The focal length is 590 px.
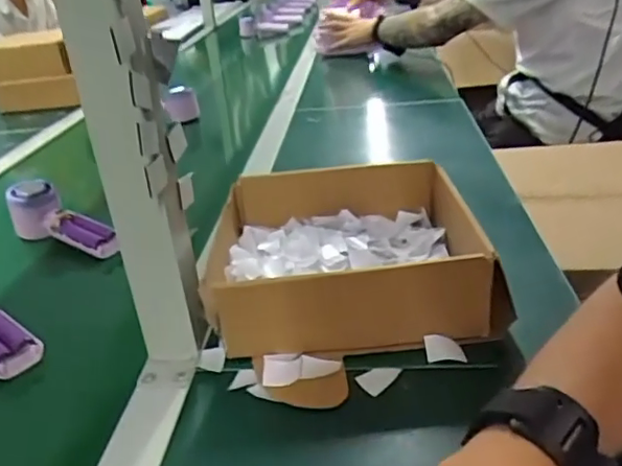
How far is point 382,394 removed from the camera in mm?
408

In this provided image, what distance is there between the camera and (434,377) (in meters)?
0.417

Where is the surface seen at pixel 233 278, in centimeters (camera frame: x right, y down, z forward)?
(-6.6, 3.9, 50.4)

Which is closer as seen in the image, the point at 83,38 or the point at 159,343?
the point at 83,38

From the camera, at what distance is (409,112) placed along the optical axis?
1.022 meters

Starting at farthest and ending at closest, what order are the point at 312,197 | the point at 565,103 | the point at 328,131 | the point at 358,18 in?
the point at 358,18 > the point at 565,103 > the point at 328,131 > the point at 312,197

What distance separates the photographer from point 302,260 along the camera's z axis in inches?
20.39

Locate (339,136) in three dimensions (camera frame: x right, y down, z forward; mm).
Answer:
(48, -164, 1011)

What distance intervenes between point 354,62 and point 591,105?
0.570 meters

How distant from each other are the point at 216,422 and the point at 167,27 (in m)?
1.986

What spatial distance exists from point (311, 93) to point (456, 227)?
970mm

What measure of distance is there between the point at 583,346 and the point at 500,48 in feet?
3.747

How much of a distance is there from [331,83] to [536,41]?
49.8cm

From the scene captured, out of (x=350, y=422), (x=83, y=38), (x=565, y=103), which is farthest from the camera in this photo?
(x=565, y=103)

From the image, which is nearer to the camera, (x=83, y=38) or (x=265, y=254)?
(x=83, y=38)

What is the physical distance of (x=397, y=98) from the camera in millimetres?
1028

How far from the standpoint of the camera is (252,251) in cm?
55.8

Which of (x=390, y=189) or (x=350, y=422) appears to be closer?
(x=350, y=422)

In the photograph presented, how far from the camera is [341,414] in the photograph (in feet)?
1.292

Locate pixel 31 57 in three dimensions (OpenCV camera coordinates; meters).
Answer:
(-0.511, -0.320, 1.070)

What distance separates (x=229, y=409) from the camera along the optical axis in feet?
1.343

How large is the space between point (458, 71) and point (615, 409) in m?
1.151

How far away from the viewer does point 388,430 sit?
1.237ft
